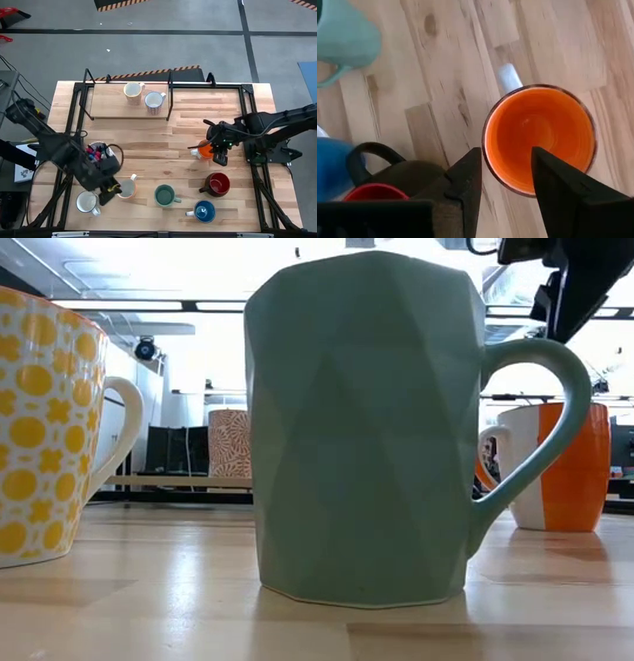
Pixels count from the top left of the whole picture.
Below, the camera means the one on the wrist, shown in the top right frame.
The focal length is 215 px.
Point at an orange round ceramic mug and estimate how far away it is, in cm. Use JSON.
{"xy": [541, 137], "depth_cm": 26.1}
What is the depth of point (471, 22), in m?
0.283
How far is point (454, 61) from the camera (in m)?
0.285
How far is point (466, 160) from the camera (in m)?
0.088
